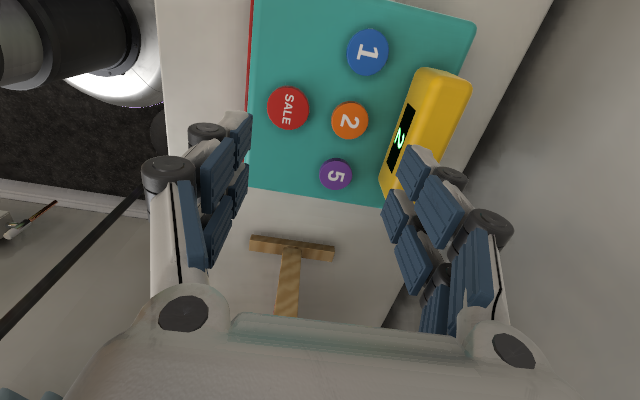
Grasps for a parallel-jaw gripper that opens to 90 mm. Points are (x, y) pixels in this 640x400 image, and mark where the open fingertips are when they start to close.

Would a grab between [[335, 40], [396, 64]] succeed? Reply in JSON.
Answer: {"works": true}

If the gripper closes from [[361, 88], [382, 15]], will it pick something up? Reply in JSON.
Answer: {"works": true}

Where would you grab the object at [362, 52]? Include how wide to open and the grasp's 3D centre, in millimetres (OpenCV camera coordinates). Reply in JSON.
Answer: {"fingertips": [[346, 81], [389, 20]], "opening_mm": 58, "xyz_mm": [40, -127, 248]}

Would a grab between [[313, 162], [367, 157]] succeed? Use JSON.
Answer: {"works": false, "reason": "slips"}

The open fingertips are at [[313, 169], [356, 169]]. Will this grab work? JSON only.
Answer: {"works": true}

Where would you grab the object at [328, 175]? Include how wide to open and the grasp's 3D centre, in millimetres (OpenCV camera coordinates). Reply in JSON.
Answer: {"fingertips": [[309, 175], [360, 169]], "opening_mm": 56, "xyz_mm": [16, -30, 312]}

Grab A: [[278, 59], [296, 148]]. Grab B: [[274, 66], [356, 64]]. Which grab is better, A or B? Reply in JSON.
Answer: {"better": "A", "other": "misses"}

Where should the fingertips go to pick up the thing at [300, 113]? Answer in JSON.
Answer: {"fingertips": [[256, 95], [319, 117]]}

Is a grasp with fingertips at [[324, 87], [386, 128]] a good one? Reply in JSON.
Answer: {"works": false, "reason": "blocked"}

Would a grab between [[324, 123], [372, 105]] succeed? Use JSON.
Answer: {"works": true}

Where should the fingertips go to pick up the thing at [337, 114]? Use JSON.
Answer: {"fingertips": [[336, 148], [363, 85]]}

